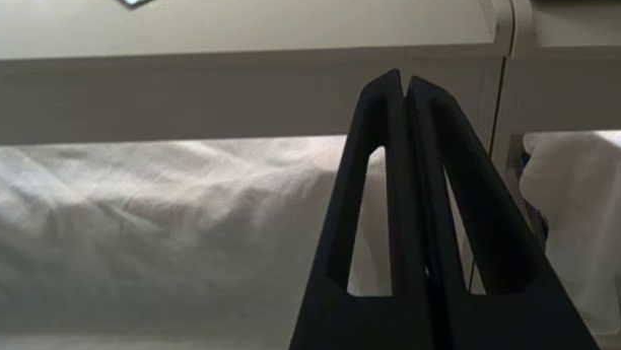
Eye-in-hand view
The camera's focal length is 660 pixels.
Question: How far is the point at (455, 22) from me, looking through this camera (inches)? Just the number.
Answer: 21.9

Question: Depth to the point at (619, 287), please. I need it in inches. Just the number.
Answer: 35.3

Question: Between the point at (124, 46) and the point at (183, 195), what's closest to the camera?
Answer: point at (124, 46)

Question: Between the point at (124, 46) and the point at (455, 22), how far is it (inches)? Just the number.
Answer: 11.1

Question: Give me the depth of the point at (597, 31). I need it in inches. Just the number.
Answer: 21.2

